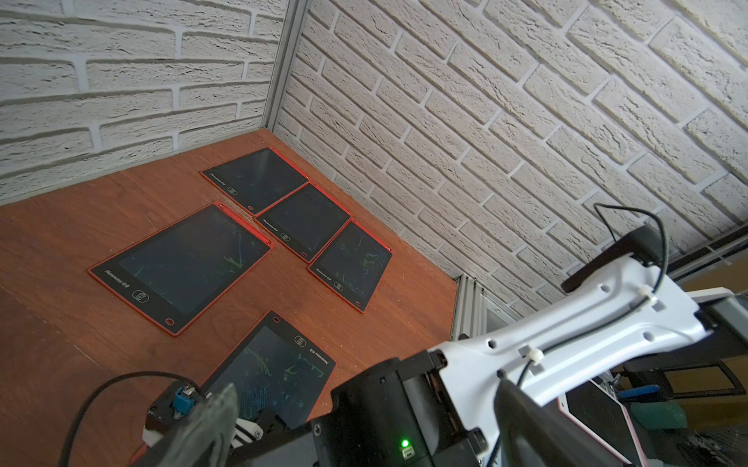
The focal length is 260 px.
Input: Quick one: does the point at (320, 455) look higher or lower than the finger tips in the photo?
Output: Lower.
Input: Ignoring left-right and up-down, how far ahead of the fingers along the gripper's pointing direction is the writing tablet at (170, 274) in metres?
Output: 0.269
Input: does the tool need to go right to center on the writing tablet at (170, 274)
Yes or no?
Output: No.
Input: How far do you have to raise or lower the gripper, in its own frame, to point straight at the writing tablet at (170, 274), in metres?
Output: 0.133 down
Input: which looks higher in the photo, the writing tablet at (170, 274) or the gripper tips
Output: The writing tablet at (170, 274).
